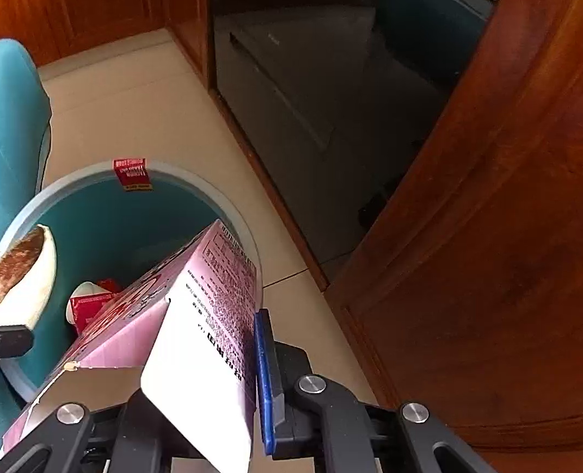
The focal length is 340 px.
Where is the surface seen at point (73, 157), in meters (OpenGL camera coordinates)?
(-0.571, 0.214, -0.736)

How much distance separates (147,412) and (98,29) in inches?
49.85

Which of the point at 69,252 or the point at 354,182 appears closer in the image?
the point at 69,252

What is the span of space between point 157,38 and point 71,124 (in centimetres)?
48.4

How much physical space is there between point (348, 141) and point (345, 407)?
35.1 cm

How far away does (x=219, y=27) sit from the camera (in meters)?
0.601

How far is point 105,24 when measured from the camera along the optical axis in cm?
86.1

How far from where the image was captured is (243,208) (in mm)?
730

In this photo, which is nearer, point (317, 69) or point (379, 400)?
point (317, 69)

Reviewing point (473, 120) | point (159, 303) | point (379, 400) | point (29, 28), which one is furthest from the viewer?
point (29, 28)

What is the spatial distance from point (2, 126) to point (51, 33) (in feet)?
2.923

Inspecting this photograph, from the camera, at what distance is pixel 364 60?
0.966 feet

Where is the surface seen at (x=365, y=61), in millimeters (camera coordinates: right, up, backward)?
(79, 171, -296)

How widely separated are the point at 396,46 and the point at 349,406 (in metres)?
0.284

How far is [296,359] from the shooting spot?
96mm

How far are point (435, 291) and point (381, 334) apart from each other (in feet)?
0.533

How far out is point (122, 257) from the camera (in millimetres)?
367

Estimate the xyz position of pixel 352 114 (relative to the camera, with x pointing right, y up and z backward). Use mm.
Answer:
(71, 134, -354)

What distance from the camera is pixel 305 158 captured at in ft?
1.658

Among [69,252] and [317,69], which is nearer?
[69,252]

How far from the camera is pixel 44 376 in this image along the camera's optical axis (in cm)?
20.3

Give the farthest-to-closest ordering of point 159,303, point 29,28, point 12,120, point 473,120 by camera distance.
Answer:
point 29,28, point 12,120, point 473,120, point 159,303

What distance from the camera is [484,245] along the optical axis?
24.9 centimetres
